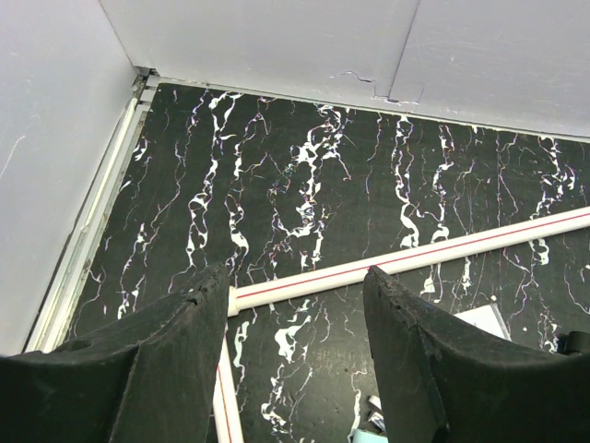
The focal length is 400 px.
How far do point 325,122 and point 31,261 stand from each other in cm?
43.0

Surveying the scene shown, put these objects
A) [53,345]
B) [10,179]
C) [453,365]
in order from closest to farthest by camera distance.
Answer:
[453,365]
[10,179]
[53,345]

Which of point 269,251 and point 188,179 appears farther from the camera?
point 188,179

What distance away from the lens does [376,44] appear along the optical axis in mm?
515

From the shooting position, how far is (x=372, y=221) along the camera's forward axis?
52.2 centimetres

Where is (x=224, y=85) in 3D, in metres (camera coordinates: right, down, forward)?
(-0.109, -0.211, 0.622)

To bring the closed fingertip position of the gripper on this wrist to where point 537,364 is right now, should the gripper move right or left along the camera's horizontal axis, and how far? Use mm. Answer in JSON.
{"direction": "right", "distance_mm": 26}

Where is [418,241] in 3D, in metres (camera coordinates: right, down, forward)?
(0.160, 0.026, 0.511)

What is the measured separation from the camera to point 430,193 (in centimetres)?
53.9

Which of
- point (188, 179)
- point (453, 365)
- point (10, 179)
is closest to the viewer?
point (453, 365)

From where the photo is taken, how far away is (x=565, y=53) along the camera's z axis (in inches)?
18.81

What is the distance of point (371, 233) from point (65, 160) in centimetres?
41.1

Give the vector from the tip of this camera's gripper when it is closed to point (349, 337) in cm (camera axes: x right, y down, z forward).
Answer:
(6.5, 11.7, 31.6)

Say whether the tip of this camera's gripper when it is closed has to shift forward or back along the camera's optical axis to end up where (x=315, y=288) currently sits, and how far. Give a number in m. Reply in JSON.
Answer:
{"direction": "forward", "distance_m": 0.320}

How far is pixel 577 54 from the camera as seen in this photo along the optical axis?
1.558 feet

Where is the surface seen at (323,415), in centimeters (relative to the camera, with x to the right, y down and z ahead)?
(3.1, 21.3, 43.3)

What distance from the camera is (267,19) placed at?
510mm

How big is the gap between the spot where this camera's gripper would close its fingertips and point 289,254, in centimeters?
35.7

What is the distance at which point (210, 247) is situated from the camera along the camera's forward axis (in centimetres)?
50.8

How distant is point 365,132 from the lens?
0.578m

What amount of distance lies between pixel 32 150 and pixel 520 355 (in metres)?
0.534

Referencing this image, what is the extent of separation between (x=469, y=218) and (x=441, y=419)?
1.652 feet

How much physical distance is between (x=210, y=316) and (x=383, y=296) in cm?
5.1

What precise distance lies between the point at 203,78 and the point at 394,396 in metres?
0.604

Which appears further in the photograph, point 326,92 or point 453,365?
point 326,92

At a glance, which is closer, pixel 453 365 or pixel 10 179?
pixel 453 365

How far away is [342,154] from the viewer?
0.563 metres
